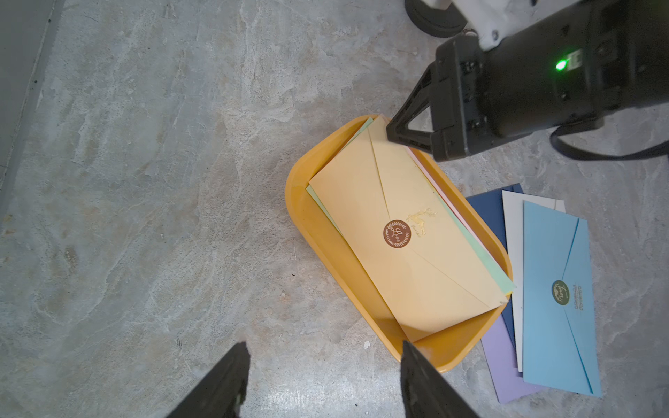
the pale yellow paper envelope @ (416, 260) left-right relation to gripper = Right
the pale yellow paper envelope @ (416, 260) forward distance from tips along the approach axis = 15 centimetres
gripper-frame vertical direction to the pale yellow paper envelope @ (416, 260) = Down
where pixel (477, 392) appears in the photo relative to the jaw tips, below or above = Below
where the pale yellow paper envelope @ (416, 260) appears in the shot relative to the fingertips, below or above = Above
